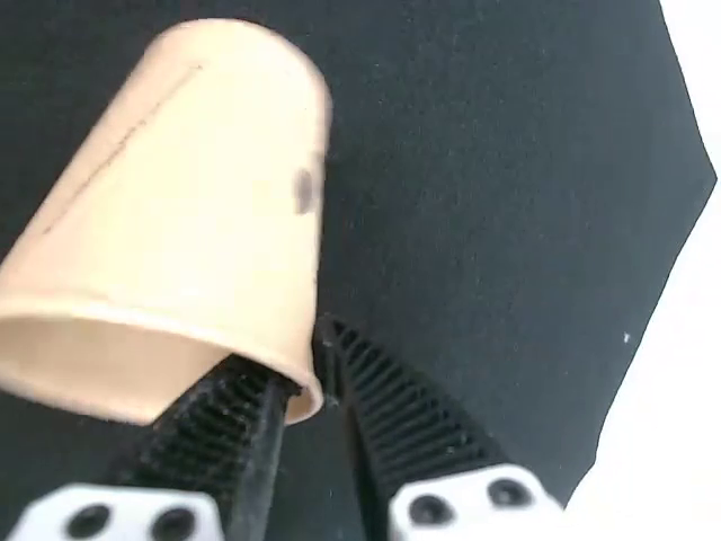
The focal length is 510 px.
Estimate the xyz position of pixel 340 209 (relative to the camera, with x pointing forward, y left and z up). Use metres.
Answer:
(0.224, 0.014, 0.027)

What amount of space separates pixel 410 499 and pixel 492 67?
0.24 metres

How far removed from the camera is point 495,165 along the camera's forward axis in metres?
0.28

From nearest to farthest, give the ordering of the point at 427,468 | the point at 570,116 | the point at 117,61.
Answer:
1. the point at 427,468
2. the point at 117,61
3. the point at 570,116

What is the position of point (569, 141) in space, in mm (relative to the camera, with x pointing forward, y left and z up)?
(314, -121, 80)

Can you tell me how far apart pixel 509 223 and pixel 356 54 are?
13.7 cm

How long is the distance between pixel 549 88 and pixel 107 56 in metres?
0.23

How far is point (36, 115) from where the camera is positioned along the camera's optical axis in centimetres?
14.5

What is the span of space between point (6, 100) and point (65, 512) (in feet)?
0.40

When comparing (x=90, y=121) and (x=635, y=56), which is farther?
(x=635, y=56)

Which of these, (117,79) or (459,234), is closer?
(117,79)

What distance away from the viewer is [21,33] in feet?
0.44

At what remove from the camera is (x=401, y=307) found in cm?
26.1

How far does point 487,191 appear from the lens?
11.03 inches

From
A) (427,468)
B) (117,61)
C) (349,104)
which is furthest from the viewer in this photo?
(349,104)

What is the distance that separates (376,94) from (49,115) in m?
0.12

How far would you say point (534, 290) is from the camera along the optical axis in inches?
12.69

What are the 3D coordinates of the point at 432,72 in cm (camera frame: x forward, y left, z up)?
(24.0, -2.8, 9.3)

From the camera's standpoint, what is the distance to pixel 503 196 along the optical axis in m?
0.29

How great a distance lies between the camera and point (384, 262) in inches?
9.75

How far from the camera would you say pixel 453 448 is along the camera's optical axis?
3.57 inches

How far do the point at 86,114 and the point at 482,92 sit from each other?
7.32 inches

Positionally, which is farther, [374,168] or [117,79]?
[374,168]
